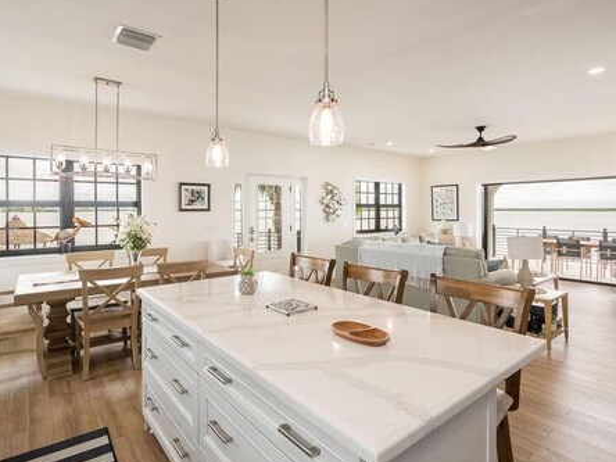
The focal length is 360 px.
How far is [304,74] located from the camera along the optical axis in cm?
346

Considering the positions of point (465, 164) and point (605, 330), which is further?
point (465, 164)

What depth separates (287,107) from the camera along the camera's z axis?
4527 millimetres

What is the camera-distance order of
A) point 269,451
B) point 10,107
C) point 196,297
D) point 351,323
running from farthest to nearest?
point 10,107 → point 196,297 → point 351,323 → point 269,451

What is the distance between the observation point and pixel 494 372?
1.22 m

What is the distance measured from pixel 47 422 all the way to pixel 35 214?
9.16 ft

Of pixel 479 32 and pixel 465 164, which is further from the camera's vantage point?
pixel 465 164

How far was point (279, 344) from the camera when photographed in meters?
1.40

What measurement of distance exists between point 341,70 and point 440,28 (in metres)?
0.99

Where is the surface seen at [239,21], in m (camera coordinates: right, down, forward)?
(-0.49, -1.49, 2.44)

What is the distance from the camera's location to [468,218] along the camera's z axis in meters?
8.34

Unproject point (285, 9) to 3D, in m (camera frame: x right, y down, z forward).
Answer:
(-0.16, -1.48, 2.30)

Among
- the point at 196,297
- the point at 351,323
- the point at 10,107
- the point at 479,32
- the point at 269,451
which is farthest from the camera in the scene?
the point at 10,107

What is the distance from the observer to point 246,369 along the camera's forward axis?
1218 mm

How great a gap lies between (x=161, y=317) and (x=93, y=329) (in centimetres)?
146

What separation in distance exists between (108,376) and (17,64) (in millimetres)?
2908

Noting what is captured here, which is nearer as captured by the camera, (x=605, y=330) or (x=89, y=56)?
(x=89, y=56)

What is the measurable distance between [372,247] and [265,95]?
2.47 m

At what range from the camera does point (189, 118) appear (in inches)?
197

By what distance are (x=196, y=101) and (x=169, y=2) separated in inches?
84.4

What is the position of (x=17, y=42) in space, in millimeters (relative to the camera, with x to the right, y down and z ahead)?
(-2309, -1500, 2634)

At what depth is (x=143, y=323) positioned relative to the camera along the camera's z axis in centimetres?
228

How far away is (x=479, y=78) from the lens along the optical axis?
3657 millimetres
